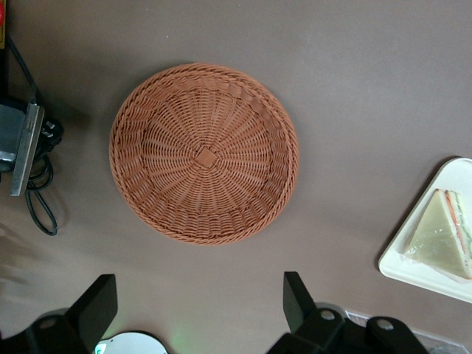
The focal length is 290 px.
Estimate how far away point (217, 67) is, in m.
0.387
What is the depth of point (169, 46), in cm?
43.0
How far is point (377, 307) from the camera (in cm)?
62.1
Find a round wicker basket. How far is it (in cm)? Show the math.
Location: (203, 144)
Opposite edges: (110, 154), (298, 154)
Size in the image = 298 - 110 = 188 px
Actual size ≈ 28.8 cm
Depth = focal length × actual size / size in the image = 290 × 28.8 / 188 = 44.4 cm
